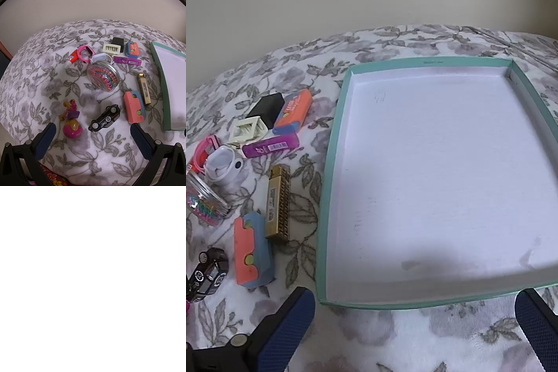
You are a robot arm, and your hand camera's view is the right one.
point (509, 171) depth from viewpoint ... 20.5 centimetres
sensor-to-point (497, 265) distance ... 16.3 centimetres
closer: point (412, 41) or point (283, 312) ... point (283, 312)
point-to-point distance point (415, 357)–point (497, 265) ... 9.6 centimetres
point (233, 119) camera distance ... 37.1 centimetres
